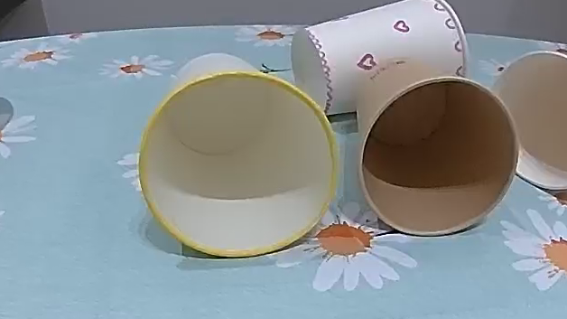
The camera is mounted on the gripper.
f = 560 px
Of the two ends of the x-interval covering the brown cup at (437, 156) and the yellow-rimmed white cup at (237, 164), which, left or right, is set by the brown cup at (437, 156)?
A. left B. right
B

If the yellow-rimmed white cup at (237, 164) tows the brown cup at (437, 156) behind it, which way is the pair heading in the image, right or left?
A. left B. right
A

